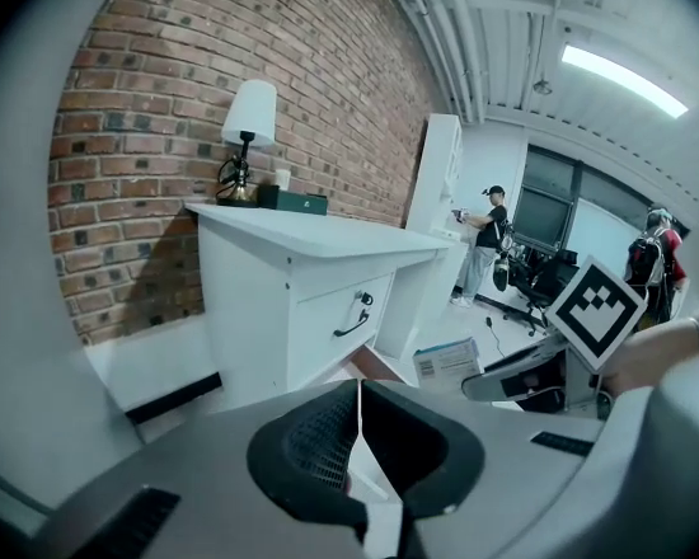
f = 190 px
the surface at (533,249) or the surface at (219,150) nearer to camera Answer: the surface at (219,150)
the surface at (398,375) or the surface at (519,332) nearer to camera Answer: the surface at (398,375)
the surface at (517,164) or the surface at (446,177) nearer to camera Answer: the surface at (446,177)
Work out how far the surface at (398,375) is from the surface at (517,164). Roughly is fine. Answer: 3.7 m
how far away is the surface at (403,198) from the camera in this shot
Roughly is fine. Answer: 1.9 m
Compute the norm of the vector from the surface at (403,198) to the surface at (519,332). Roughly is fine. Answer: 2.3 m
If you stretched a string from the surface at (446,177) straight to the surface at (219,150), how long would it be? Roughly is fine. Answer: 2.0 m
